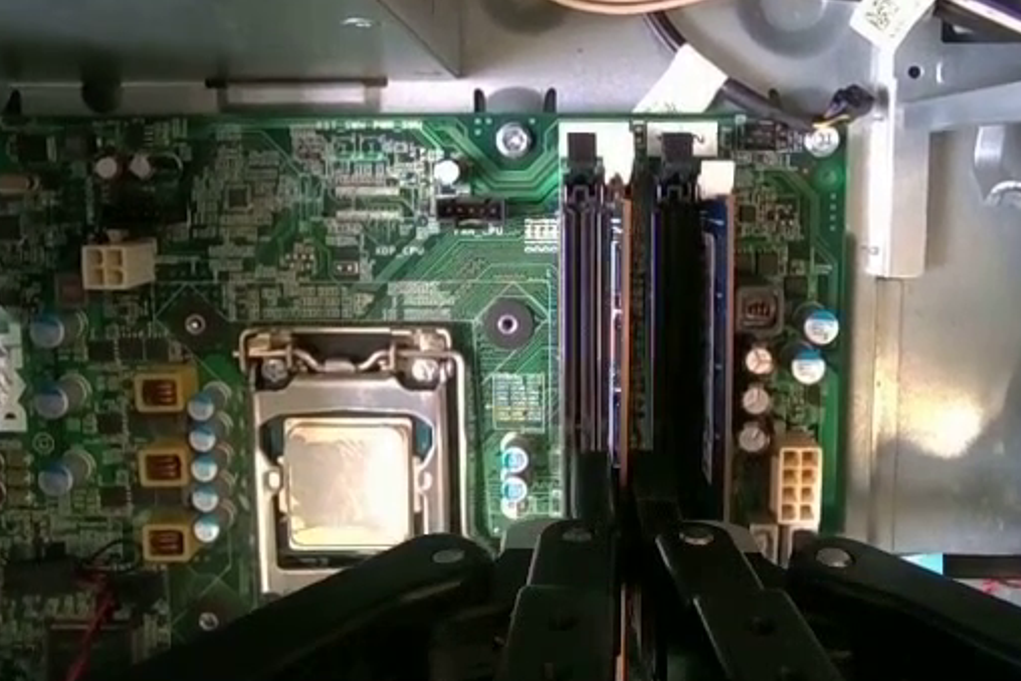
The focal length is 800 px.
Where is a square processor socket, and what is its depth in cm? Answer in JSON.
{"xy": [348, 465], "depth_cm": 18.8}
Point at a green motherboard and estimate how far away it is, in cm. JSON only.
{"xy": [232, 354], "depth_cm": 19.0}
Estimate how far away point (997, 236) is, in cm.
20.6
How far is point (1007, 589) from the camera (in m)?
0.206
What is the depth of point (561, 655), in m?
0.081
